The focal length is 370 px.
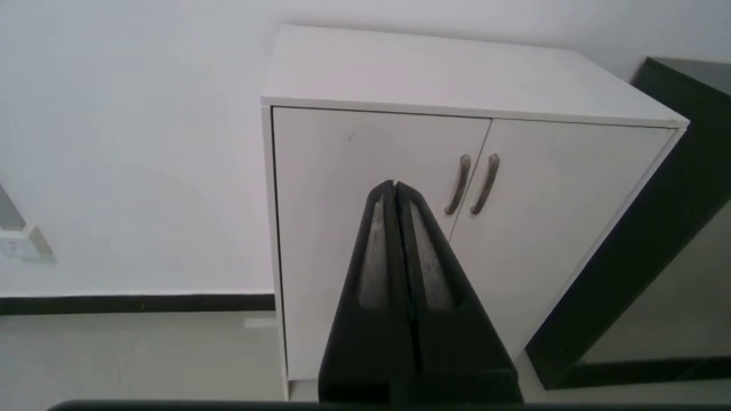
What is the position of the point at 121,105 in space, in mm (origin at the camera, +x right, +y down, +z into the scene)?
(-404, -173, 625)

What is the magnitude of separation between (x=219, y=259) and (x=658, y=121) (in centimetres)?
84.0

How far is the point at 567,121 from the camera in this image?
0.415 meters

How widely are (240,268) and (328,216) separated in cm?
54.2

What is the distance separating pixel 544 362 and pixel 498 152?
731mm

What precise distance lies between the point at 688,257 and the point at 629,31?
0.389m

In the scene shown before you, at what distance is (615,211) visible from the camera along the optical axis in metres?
0.523

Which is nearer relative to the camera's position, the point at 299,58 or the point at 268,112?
the point at 268,112

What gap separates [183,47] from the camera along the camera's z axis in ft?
1.891

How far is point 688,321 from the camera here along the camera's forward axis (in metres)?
0.789

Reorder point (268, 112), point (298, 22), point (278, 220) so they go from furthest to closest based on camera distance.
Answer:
point (298, 22)
point (278, 220)
point (268, 112)

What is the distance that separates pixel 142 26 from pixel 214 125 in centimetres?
17.3

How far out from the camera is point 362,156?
402mm

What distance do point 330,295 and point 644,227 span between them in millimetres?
560

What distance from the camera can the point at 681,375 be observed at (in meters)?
1.002

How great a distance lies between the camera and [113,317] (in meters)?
0.945

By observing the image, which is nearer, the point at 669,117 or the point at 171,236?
the point at 669,117

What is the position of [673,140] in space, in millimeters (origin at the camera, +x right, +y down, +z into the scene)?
(374, -83, 455)

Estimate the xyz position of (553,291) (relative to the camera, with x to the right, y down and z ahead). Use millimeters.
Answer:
(320, 140, 637)

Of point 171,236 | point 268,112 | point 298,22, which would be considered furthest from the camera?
point 171,236

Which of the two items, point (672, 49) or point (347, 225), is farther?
point (672, 49)

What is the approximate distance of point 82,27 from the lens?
549 millimetres

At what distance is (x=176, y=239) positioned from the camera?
825 mm
